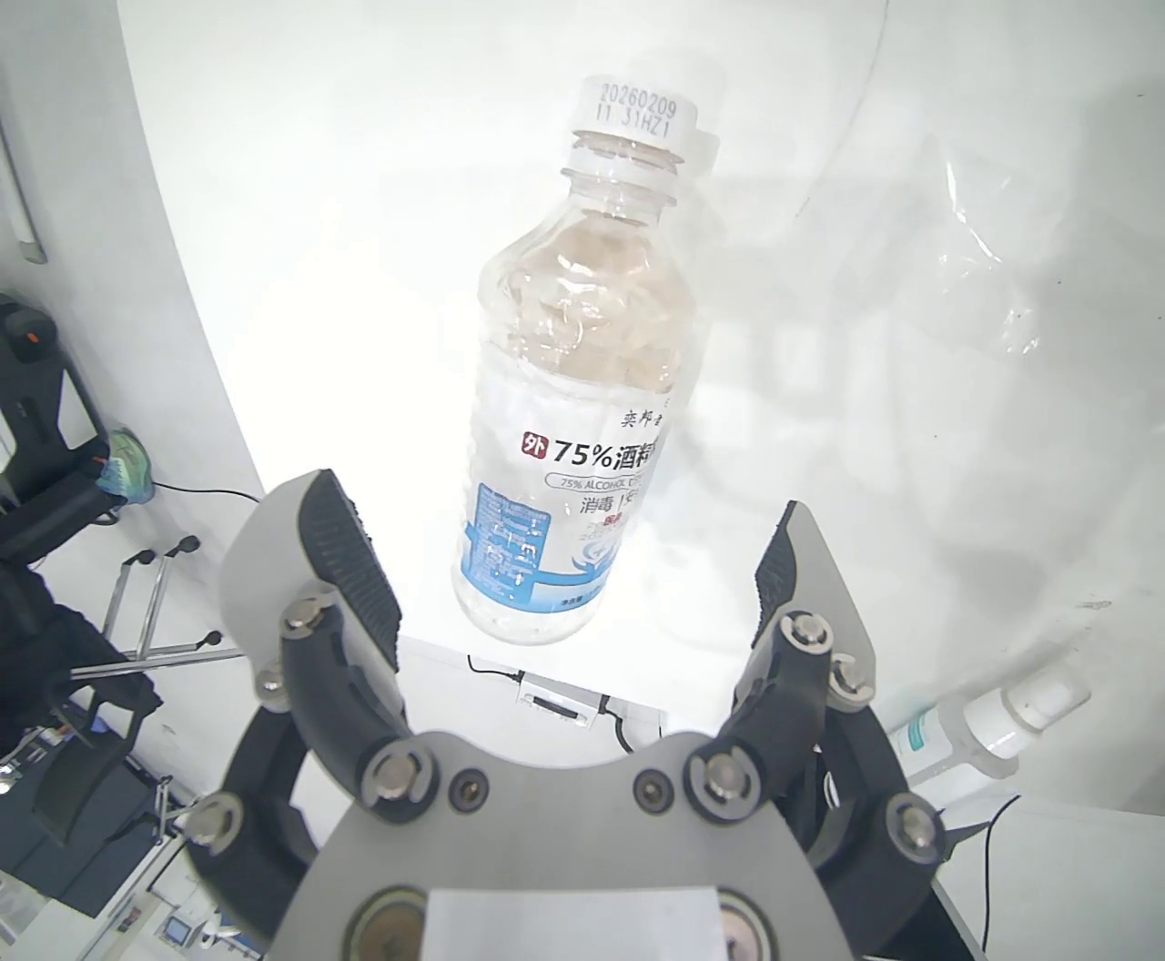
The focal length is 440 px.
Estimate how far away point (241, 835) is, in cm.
6.0
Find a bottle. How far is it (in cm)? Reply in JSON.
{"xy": [582, 365], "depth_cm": 11.3}
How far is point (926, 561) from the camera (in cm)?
17.5
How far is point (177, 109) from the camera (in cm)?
16.1
